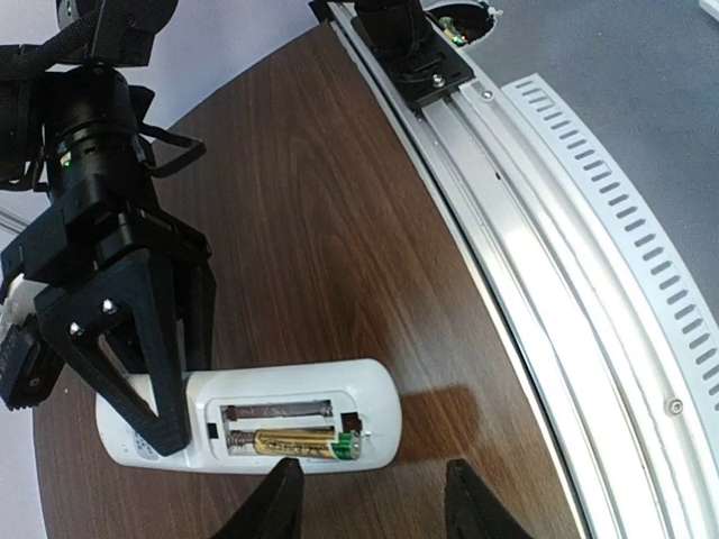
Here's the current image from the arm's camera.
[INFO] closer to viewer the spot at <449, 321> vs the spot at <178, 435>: spot at <178, 435>
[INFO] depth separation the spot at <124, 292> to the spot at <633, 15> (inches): 5.4
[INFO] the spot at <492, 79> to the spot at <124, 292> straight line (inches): 12.7
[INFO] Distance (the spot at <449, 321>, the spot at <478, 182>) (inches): 4.2
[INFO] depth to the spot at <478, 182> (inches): 10.6
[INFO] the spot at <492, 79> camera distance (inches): 11.5
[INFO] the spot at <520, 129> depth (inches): 10.5
